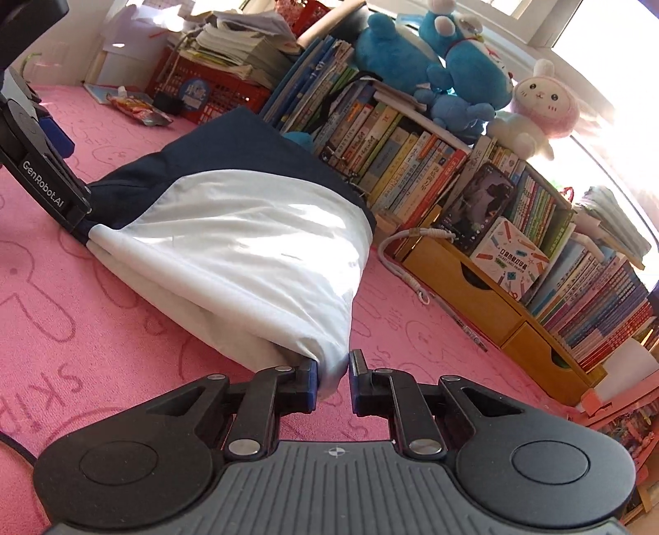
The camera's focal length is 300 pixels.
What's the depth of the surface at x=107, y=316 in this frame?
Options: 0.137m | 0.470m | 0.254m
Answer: 0.137m
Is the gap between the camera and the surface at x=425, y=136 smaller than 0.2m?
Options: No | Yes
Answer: No
